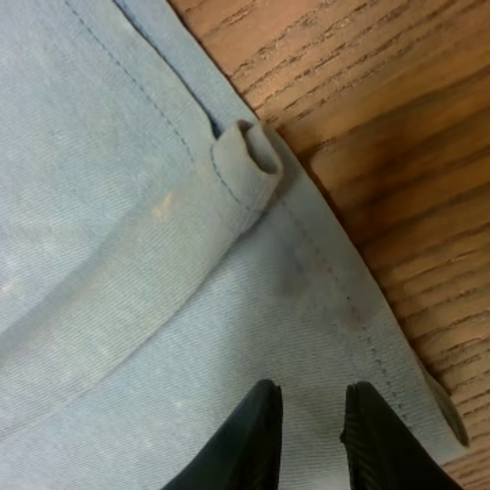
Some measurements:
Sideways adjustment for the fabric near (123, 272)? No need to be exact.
Roughly 0.05 meters to the left for the fabric near (123, 272).
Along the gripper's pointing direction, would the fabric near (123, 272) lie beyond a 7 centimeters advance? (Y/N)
N
